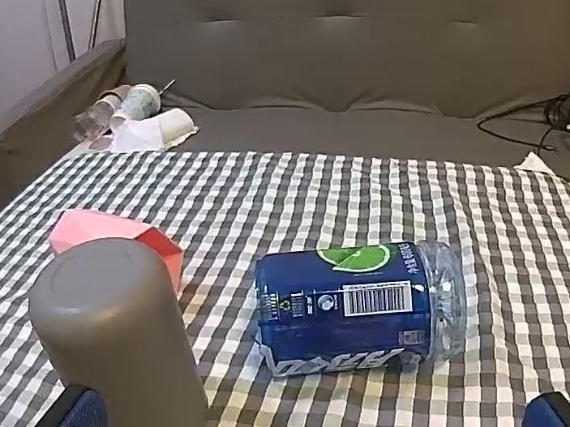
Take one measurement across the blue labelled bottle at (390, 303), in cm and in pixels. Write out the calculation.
Real size ~ 10.9 cm
Endpoints: (258, 316), (465, 297)
Apparent size = sqrt((465 - 258)**2 + (316 - 297)**2) = 208 px
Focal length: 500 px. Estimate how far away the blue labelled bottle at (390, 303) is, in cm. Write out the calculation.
Depth = focal length * real size / apparent size = 500 * 10.9 / 208 = 26.2 cm
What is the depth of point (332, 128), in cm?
107.8
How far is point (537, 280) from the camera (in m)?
0.34
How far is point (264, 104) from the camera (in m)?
1.20
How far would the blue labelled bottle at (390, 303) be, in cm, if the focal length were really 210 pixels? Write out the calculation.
Depth = focal length * real size / apparent size = 210 * 10.9 / 208 = 11.0 cm
